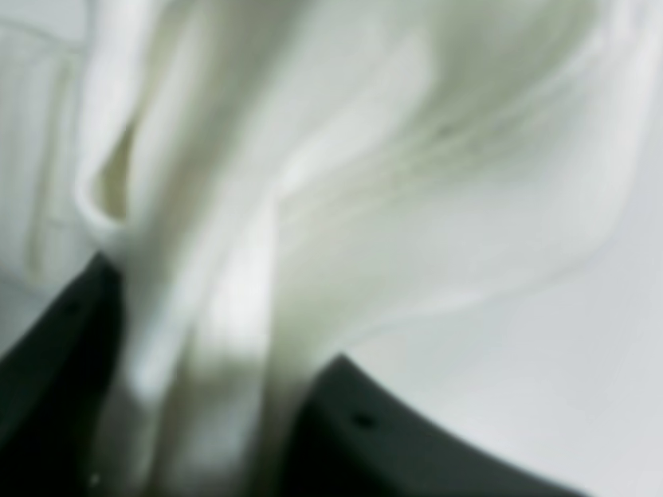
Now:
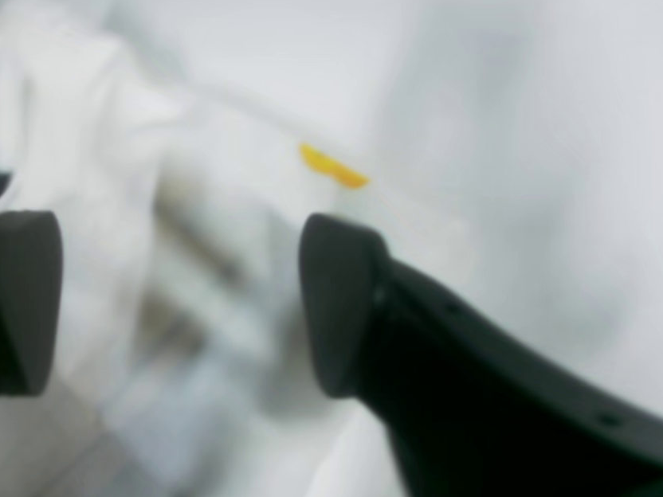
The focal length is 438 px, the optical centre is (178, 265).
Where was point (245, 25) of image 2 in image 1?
out of view
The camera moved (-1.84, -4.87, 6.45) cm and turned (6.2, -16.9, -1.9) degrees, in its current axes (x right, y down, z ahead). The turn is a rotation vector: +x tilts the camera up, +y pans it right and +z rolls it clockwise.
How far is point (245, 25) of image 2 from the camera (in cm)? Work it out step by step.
Match in image 1: out of view, so can't triangulate
Depth by eye ≈ 26.2 cm
